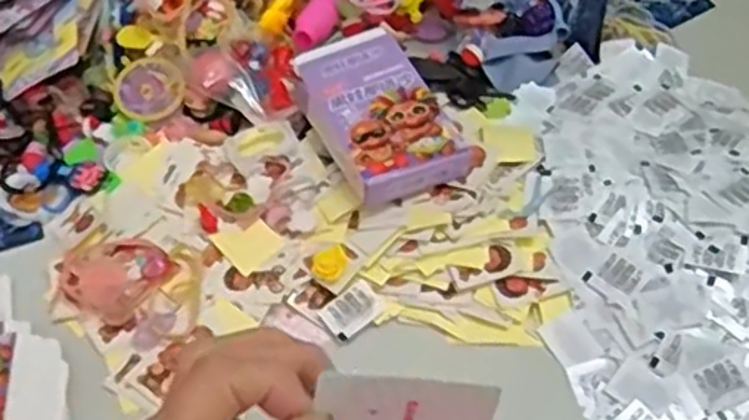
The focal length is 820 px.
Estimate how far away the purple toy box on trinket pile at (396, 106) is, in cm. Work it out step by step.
Opposite edges: (330, 43), (425, 190)
Real span ≈ 10.6 cm
Span in pixels = √((425 − 330)² + (190 − 43)²) = 175 px
Depth = focal length × real span / span in pixels = 820 × 10.6 / 175 = 49.7 cm
